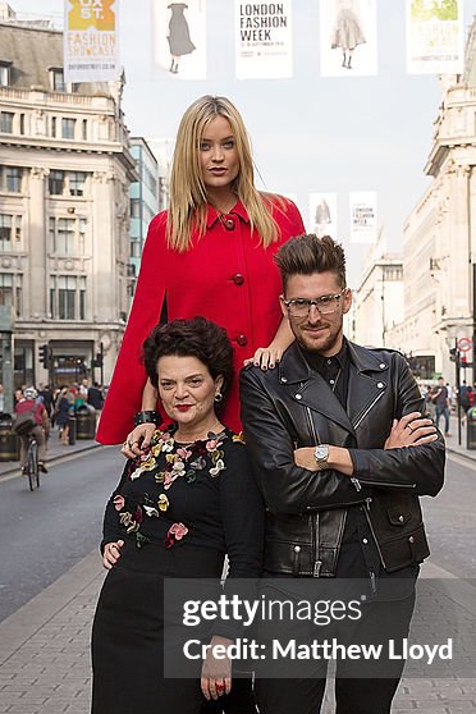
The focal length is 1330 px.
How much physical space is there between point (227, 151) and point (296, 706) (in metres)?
1.55

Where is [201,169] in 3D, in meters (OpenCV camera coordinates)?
(-0.10, -0.53, 3.78)

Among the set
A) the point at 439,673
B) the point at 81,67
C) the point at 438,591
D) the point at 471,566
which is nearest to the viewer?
the point at 439,673

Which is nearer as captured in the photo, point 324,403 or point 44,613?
point 324,403

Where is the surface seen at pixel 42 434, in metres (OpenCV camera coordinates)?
(-3.72, 1.48, 25.30)

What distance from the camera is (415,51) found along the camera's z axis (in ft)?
63.6

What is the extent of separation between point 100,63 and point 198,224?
1833 centimetres

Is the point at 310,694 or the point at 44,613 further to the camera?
the point at 44,613

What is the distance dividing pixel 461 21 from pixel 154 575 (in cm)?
1735

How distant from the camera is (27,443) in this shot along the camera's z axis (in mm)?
22442

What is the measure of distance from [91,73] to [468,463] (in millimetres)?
12542

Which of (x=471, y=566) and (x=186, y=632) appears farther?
(x=471, y=566)

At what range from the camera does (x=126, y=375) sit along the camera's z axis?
12.6ft

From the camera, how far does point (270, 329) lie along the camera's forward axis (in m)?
3.81

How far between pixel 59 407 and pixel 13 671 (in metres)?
38.8

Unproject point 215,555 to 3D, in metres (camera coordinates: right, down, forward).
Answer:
(-0.06, 0.52, 3.44)

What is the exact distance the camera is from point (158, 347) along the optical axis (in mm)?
3544

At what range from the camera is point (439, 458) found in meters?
3.35

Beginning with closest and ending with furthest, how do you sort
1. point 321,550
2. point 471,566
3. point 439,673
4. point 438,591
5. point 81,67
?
point 321,550 < point 439,673 < point 438,591 < point 471,566 < point 81,67

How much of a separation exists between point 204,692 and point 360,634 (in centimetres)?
43

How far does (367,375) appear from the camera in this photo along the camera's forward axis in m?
3.55

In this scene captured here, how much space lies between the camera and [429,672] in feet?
23.8

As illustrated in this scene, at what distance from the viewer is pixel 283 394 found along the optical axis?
135 inches
